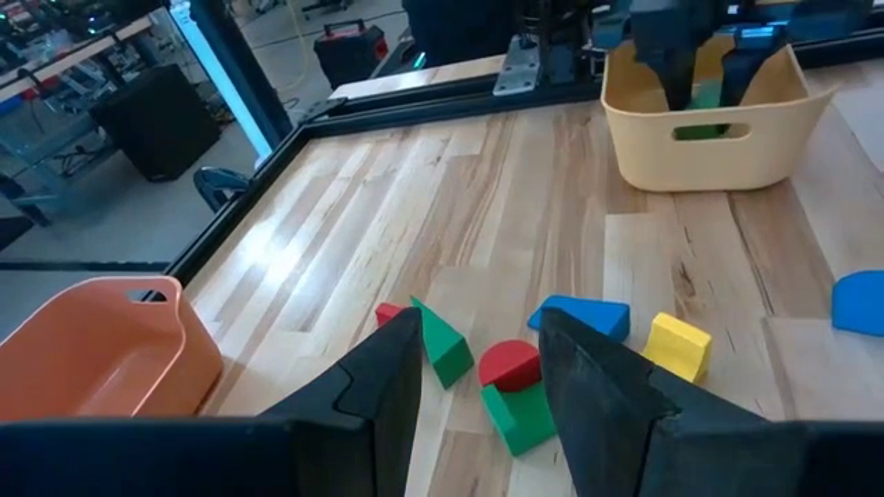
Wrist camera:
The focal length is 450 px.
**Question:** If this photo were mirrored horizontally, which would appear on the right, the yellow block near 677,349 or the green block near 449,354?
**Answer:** the green block

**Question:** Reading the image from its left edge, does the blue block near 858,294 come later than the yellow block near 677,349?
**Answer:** yes

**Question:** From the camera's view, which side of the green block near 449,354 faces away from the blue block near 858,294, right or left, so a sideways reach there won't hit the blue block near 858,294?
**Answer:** left

